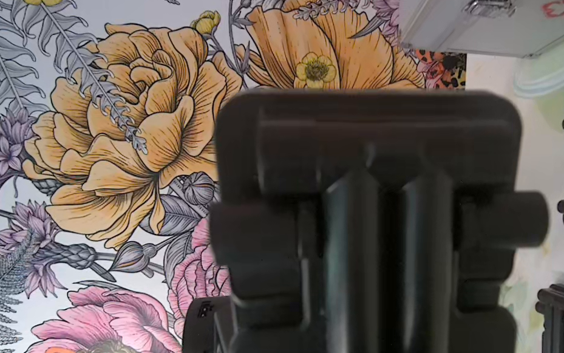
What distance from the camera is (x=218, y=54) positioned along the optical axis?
725mm

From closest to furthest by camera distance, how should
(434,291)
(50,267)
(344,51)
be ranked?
(434,291), (344,51), (50,267)

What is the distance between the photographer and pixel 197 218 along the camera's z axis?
2.421 ft

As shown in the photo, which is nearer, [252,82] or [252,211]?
[252,211]

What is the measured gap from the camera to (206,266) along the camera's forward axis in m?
0.739

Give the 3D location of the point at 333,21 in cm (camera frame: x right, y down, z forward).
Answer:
(9.4, -24.4, 71.0)

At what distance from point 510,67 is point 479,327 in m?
0.489

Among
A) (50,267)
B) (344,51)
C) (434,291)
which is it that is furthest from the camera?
(50,267)

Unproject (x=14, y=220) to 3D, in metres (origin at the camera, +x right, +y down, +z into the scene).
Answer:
(-0.398, 0.068, 0.762)

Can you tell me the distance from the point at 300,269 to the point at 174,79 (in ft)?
2.245

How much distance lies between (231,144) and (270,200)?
0.015m

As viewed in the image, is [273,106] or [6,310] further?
[6,310]

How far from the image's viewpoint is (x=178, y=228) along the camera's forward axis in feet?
2.430

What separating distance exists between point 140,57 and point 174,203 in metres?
0.221

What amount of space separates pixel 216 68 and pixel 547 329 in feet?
1.979

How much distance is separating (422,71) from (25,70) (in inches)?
24.53

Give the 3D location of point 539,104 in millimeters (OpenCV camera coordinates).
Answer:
(287, -78, 407)

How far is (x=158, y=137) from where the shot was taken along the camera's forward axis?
738 mm

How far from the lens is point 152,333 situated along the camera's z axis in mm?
750

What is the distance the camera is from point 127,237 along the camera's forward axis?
2.455 feet

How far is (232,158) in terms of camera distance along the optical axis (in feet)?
0.304

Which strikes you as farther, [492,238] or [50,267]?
[50,267]

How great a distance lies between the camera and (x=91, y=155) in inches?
29.47
